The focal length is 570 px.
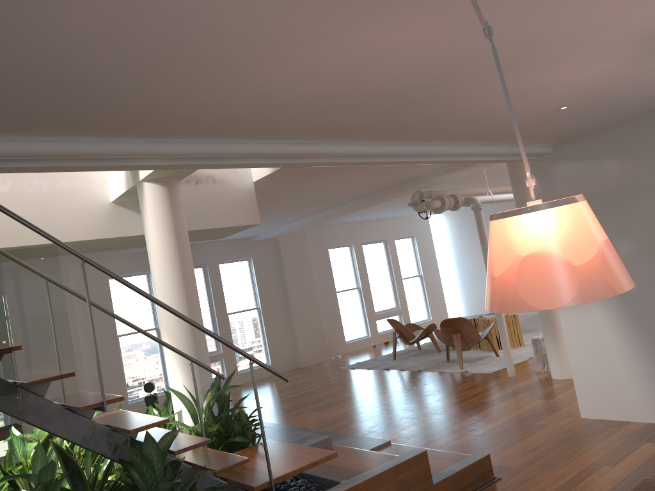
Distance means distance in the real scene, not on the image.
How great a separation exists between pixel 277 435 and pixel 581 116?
3.40 m

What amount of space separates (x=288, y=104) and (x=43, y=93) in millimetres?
994

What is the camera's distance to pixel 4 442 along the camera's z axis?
2.19 m

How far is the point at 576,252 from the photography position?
1.29m

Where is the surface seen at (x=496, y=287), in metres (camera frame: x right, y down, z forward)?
(0.41, 0.10, 1.40)

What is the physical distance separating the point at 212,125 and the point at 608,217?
3.39 m

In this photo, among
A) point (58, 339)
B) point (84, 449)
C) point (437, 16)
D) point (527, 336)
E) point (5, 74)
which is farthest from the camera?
point (527, 336)

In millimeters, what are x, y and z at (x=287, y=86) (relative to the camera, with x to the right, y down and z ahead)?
(-162, -645, 2302)

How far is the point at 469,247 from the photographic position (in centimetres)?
1415

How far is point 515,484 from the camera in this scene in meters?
3.76

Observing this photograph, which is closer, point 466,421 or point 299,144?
point 299,144

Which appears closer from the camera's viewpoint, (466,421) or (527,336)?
(466,421)

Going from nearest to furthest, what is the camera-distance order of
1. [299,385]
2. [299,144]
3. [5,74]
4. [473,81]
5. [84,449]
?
[5,74] → [473,81] → [299,144] → [84,449] → [299,385]

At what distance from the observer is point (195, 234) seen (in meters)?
5.72

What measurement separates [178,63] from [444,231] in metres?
13.3

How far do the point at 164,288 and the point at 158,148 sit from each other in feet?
6.10

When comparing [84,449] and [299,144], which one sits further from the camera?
[84,449]

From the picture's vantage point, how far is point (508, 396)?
609 cm

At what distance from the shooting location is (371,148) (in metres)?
3.52

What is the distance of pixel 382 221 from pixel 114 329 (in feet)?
21.9

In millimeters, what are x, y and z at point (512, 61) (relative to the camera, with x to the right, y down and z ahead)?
(817, -814, 2512)

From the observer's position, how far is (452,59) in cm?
234

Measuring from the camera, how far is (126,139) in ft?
8.46
